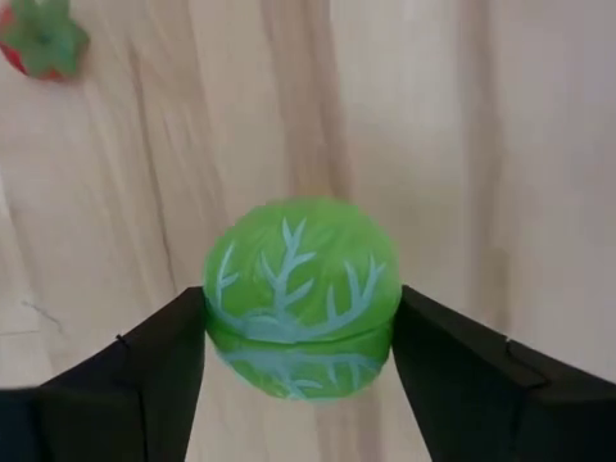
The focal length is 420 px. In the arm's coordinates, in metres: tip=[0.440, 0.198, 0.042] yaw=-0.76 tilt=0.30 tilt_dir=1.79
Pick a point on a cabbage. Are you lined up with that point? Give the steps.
Cabbage: pixel (302, 295)
Spot straight below the gripper: (296, 304)
Offset right in the picture ≈ 0.003 m
Offset up in the picture ≈ 0.008 m
Picture right, in the arm's axes = (cos(yaw), sin(yaw)) = (cos(-0.76), sin(-0.76)) = (0.725, -0.689)
Picture up, in the arm's axes = (-sin(yaw), cos(yaw)) = (0.689, 0.725)
Move = offset right * picture right + offset up * picture up = 0.003 * (0.725, -0.689) + 0.008 * (0.689, 0.725) = (0.008, 0.004) m
Target = tip + move = (0.440, 0.198) + (0.008, 0.004) = (0.448, 0.202) m
Length of the move = sqrt(0.008^2 + 0.004^2) = 0.009 m
Lined up (within 0.02 m)? 0.009 < 0.02, so yes
